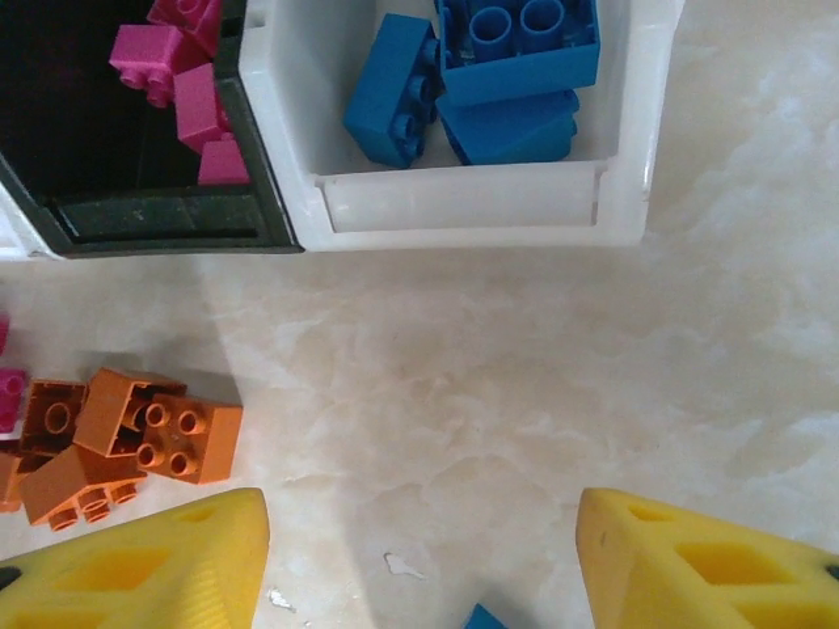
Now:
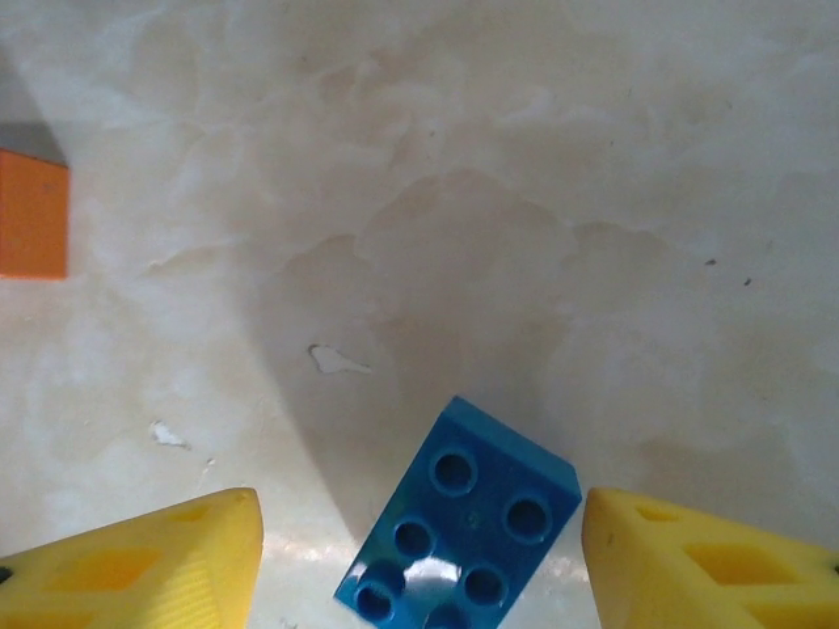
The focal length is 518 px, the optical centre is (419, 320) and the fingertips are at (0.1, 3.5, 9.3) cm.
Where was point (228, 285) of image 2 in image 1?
[337, 503]
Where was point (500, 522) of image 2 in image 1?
out of view
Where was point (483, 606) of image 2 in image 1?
out of view
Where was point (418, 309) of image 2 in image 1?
[459, 541]
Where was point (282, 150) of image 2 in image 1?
[382, 422]
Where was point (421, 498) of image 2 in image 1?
out of view
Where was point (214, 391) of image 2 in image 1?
[316, 573]
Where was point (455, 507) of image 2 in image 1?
out of view
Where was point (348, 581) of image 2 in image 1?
out of view
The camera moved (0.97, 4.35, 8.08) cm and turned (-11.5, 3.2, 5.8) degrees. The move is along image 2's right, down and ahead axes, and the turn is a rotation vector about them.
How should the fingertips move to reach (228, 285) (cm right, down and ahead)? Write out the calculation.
Same point in image 1: (337, 503)
Lens distortion: small
Corrected for the turn = (337, 503) rotated by (11.5, -3.2, -5.8) degrees = (325, 402)
Disparity in y = 402 − 285 = 117 px
Pixels from centre = 402 − 320 = 82 px
Depth = (focal length × move down − pixels from centre × move ahead) / disparity = (518 × 4.35 − 82 × 8.08) / 117 = (2253.3 − 662.56) / 117 = 1590.74 / 117 = 13.6 cm
Right of the camera = (x − centre x) × depth / focal length = (228 − 419) × 13.6 / 518 = -5.0 cm
Down from the camera = (y − centre y) × depth / focal length = (285 − 320) × 13.6 / 518 = -0.9 cm
Offset = (right, down, depth) − fingertips = (-5.0, -0.9, 13.6) − (0.1, 3.5, 9.3) = (-5.1, -4.4, 4.3) cm
Would the fingertips close on that exact spot? no
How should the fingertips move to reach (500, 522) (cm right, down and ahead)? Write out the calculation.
Same point in image 1: out of view, so can't triangulate
Depth by eye ≈ 9.9 cm
Right of the camera = (x − centre x) × depth / focal length = (500 − 419) × 9.9 / 518 = 1.5 cm
Down from the camera = (y − centre y) × depth / focal length = (522 − 320) × 9.9 / 518 = 3.9 cm
Offset = (right, down, depth) − fingertips = (1.5, 3.9, 9.9) − (0.1, 3.5, 9.3) = (1.4, 0.4, 0.6) cm
Would the fingertips close on that exact spot? yes
